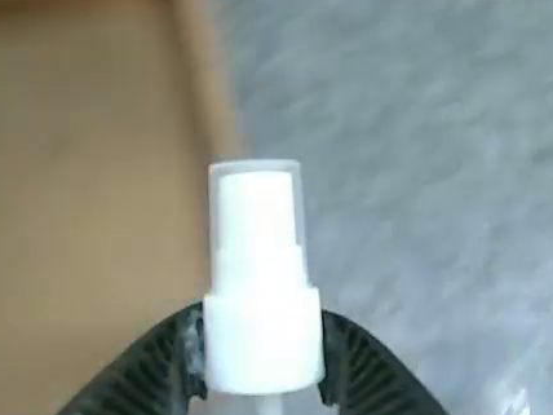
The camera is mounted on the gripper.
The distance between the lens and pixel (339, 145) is 9in.
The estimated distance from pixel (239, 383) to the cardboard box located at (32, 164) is 6in.
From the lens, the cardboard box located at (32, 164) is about 9in away.
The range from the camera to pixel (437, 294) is 9in.
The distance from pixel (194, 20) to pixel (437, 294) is 5in.
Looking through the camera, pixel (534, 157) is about 8in away.
